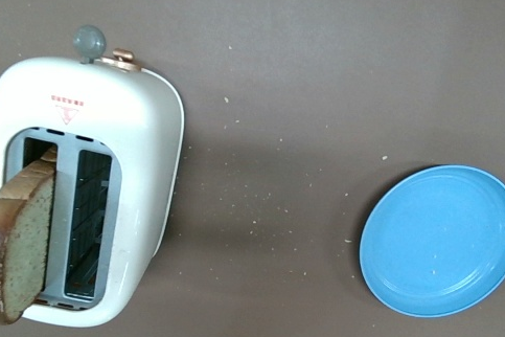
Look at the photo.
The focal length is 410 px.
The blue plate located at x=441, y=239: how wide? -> 0.199 meters
